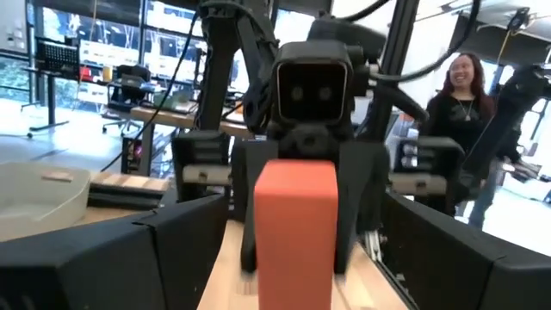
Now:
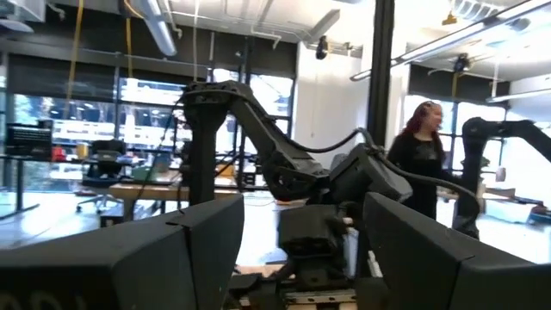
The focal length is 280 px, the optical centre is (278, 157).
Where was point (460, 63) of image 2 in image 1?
[517, 19]
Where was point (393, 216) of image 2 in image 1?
on the gripper
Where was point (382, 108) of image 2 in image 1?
[401, 47]
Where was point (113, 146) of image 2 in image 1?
[137, 72]
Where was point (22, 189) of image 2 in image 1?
[54, 106]
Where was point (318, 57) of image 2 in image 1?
out of view
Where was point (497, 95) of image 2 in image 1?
[548, 61]
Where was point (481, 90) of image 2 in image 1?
[535, 54]
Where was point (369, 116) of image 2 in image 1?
[385, 58]
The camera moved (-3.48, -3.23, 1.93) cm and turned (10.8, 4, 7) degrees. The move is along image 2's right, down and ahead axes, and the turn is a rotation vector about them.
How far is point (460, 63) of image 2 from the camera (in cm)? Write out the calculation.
Match in image 1: (517, 19)
Lens distortion: small
Without the rotation = (517, 19) rotated by (-10.8, -4, -7) degrees = (456, 62)
Parallax in x = 456 - 460 = -4 px, too small to triangulate
Estimated depth ≈ 451.9 cm
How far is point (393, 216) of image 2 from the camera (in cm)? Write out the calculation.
Match in image 1: it moves with the camera, so can't triangulate
Estimated depth ≈ 8.2 cm
